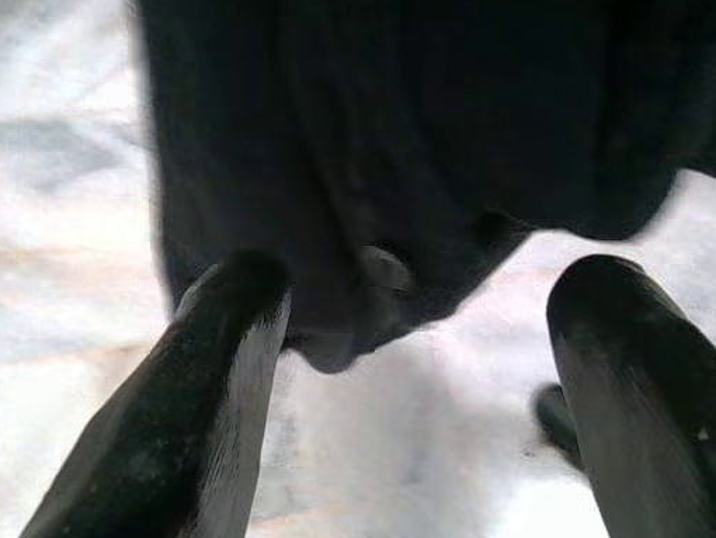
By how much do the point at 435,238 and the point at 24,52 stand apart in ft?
3.070

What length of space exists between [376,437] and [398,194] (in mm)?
607

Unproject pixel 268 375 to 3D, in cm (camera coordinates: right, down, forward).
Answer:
(-1.4, 1.7, 9.1)

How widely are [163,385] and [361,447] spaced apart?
0.651 m

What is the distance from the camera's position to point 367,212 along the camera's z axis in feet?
0.409

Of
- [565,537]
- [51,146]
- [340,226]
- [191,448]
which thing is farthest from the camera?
[51,146]

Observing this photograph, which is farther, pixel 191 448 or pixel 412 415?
pixel 412 415

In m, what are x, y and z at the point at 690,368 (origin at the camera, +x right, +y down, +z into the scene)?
(0.040, 0.012, 0.067)

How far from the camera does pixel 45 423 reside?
2.211 ft

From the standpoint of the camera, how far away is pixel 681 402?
0.064 m

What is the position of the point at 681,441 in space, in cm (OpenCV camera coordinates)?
(3.6, 1.9, 6.1)

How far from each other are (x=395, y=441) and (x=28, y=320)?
478mm

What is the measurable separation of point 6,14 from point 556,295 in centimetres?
102.3

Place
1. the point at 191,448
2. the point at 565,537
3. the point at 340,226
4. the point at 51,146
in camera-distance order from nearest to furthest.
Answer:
the point at 191,448 → the point at 340,226 → the point at 565,537 → the point at 51,146

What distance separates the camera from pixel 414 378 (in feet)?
2.307

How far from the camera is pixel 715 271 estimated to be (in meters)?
0.782

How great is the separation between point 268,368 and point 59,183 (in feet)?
2.653

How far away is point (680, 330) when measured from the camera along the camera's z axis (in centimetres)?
7.3

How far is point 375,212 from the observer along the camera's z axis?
124 millimetres

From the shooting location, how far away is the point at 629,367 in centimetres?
7.3

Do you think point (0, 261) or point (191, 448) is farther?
point (0, 261)

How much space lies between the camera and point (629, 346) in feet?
0.244
